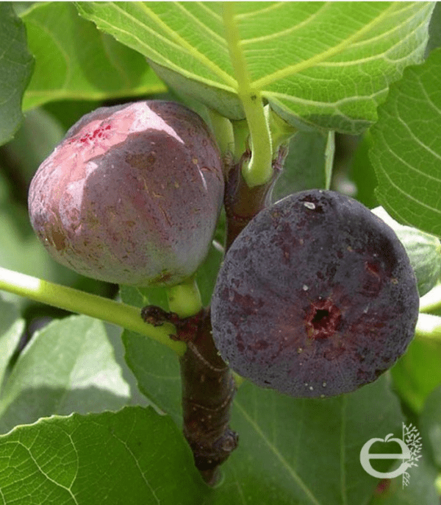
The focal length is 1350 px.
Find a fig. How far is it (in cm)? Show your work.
Position in the image: (314, 297)
Opposite edges: (234, 369), (391, 228)
Span in the image = √((391 - 234)² + (369 - 228)²) = 211 px
True span ≈ 4.8 cm
Depth = focal length × true span / span in the image = 1350 × 4.8 / 211 = 30.7 cm
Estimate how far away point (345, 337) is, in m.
0.307
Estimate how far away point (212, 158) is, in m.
0.329
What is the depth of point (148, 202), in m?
0.315
